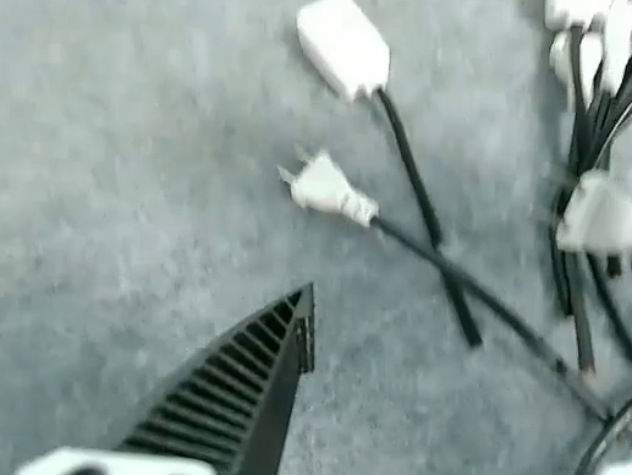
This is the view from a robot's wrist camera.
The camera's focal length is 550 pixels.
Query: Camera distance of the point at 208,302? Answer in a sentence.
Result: The z-distance from the camera to the point at 208,302 is 9.5in.
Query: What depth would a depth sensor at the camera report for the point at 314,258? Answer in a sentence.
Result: In camera coordinates, the point at 314,258 has a depth of 9.6in.
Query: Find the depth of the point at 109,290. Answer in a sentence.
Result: The point at 109,290 lies at roughly 9.9in from the camera.
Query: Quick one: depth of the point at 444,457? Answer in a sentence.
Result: The depth of the point at 444,457 is 8.0in.
